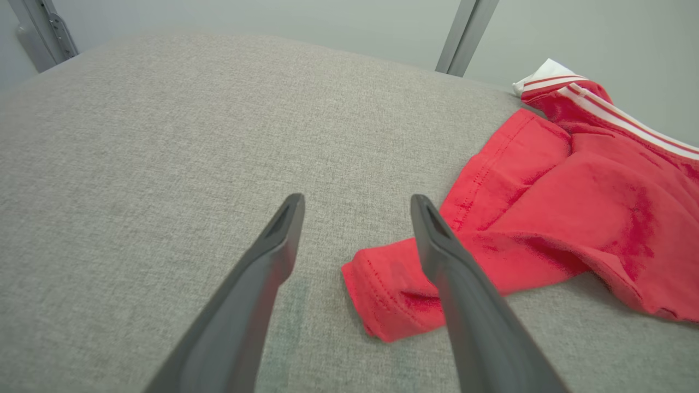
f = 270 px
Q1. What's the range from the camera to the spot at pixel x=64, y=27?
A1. 0.589 meters

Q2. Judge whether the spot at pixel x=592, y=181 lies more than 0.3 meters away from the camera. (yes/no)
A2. No

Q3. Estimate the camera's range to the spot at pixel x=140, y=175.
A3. 0.163 meters

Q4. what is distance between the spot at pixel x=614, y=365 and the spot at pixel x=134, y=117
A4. 0.350 meters

